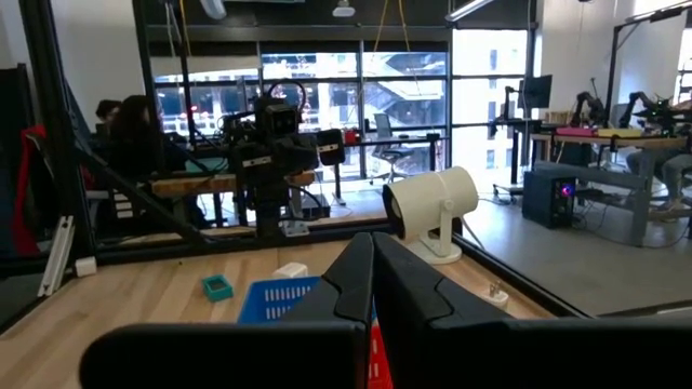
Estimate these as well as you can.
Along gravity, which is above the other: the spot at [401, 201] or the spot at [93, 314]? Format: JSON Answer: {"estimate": "spot at [401, 201]"}
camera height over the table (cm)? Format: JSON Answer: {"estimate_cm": 27.5}
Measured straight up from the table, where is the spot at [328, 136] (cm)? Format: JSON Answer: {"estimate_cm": 23.2}
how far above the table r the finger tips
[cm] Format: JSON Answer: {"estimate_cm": 23.3}
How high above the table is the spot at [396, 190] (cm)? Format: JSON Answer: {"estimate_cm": 13.4}
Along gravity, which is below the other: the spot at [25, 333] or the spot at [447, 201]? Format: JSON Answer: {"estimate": "spot at [25, 333]"}
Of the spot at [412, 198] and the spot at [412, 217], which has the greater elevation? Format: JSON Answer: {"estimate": "spot at [412, 198]"}
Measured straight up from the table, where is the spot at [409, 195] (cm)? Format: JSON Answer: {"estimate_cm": 12.5}
